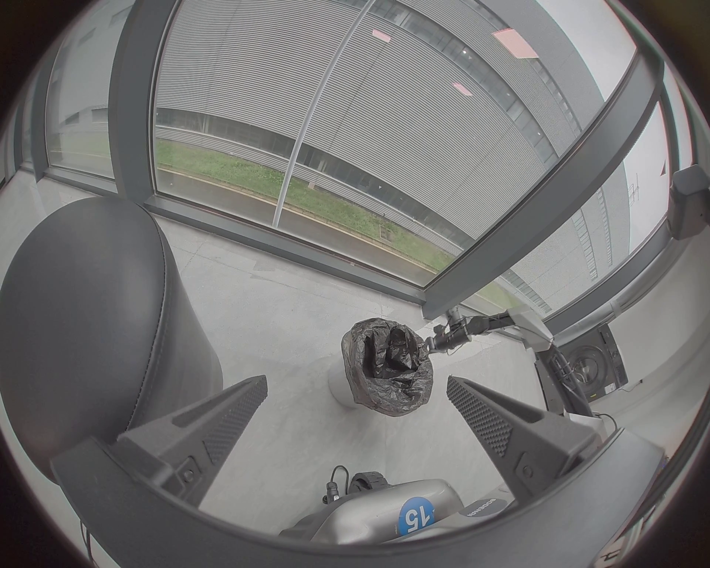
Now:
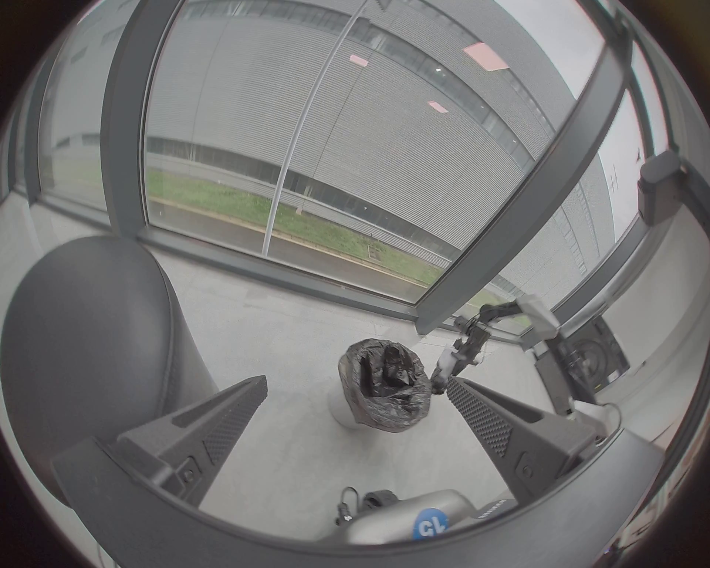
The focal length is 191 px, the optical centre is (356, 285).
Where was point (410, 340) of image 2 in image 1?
[416, 323]
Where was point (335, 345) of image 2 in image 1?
[339, 322]
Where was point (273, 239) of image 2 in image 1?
[284, 212]
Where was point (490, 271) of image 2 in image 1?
[501, 264]
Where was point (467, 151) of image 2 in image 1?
[489, 137]
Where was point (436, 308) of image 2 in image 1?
[444, 294]
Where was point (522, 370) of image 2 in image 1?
[522, 367]
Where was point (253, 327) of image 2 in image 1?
[258, 299]
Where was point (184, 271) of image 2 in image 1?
[191, 239]
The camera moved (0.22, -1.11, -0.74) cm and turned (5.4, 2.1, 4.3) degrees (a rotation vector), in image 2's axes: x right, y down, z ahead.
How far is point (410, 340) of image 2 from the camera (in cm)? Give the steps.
Same point in image 1: (416, 323)
Lens distortion: small
Corrected for the turn = (416, 323) rotated by (-5.4, -2.1, -4.3) degrees = (413, 337)
Disparity in x = 413 - 410 = 3 px, too small to triangulate
Depth by eye ≈ 91.1 cm
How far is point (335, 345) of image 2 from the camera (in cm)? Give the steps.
Same point in image 1: (339, 322)
Lens distortion: small
Corrected for the turn = (339, 322) rotated by (-5.4, -2.1, -4.3) degrees = (335, 343)
Disparity in y = 343 - 345 = -2 px, too small to triangulate
Depth by eye ≈ 70.5 cm
